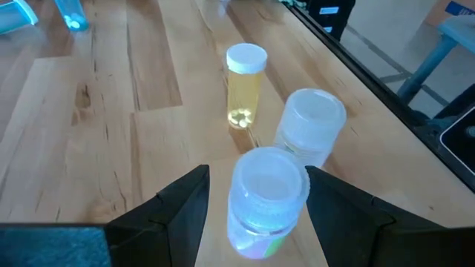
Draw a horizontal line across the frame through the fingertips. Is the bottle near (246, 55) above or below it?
Above
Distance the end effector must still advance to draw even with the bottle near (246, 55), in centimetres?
6.5
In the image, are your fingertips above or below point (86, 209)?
Above
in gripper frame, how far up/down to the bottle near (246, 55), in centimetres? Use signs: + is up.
5.1
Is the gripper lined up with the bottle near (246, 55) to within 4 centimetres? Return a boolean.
False
